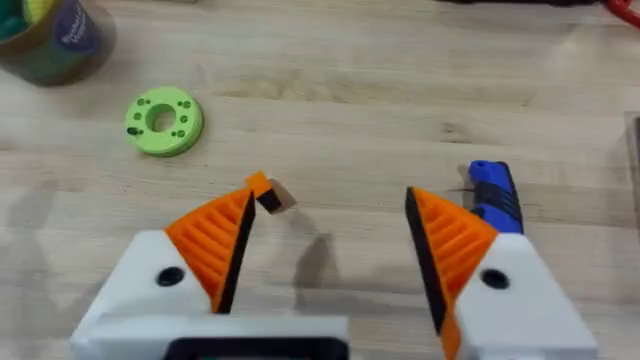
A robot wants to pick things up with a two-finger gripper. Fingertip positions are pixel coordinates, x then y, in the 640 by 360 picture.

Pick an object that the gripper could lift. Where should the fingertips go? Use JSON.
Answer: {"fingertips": [[252, 198], [281, 181]]}

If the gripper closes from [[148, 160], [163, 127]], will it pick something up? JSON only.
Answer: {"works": true}

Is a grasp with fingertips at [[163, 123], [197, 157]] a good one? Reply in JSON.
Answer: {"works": true}

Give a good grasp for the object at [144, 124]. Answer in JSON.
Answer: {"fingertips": [[169, 122], [199, 94]]}

